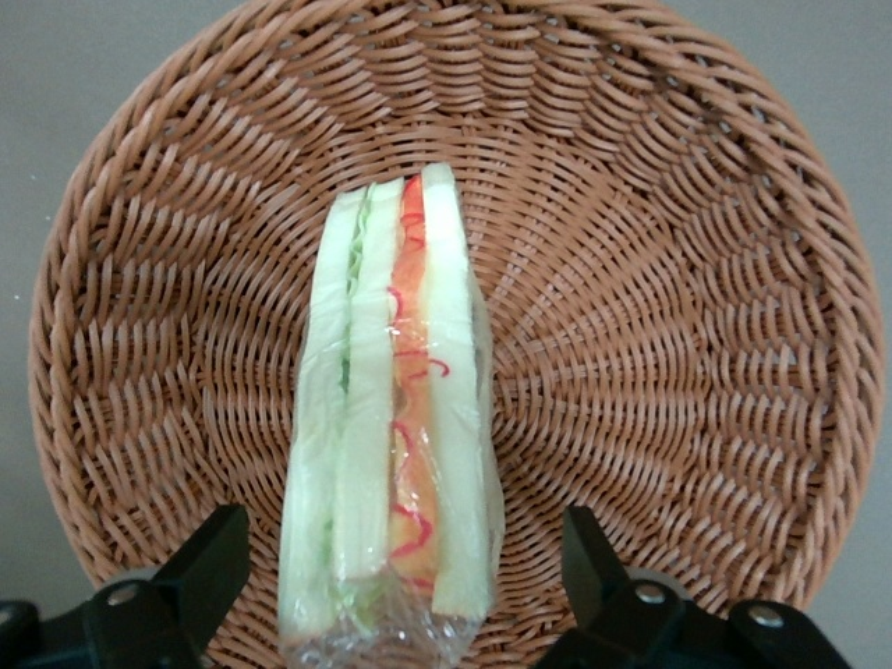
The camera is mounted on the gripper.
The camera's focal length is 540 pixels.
The approach-axis offset between the TCP and the basket at (666,251) is 2.7 inches.
To bring the tool in line with the basket at (666,251), nudge it right.
To be aimed dead at the basket at (666,251), I should move in my camera view up.
